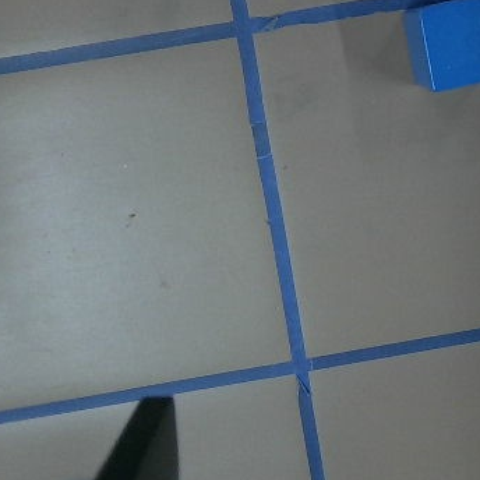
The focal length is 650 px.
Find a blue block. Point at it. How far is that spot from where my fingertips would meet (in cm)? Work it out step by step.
Where the fingertips would meet: at (368, 406), depth: about 16.0 cm
Blue block: at (459, 46), depth: about 37.6 cm
Forward = object depth - fingertip depth = 37.6 - 16.0 = 21.6 cm
Right of the fingertips: about 6.9 cm
Down from the fingertips: about -13.1 cm
Total distance = sqrt(forward^2 + right^2 + down^2) = sqrt(21.6^2 + 6.9^2 + (-13.1)^2) = 26.2 cm
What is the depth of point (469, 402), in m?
0.483
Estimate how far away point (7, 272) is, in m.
0.438
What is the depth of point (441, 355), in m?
0.473
